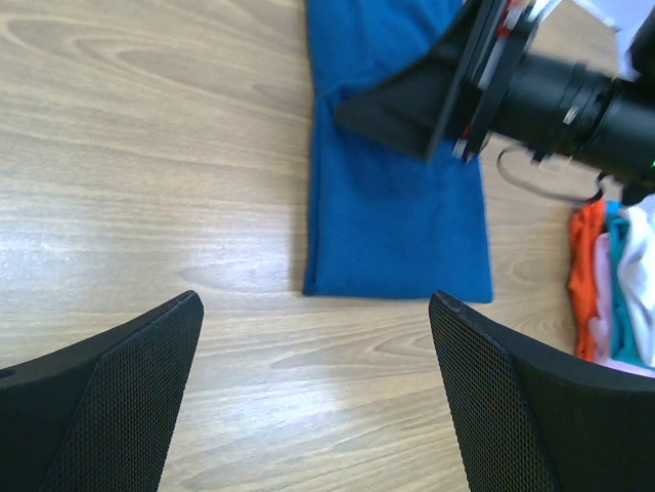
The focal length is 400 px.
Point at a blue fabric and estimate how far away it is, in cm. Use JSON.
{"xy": [624, 345], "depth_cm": 47.1}
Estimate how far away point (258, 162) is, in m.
0.309
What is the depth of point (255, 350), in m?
0.292
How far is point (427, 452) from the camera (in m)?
0.369
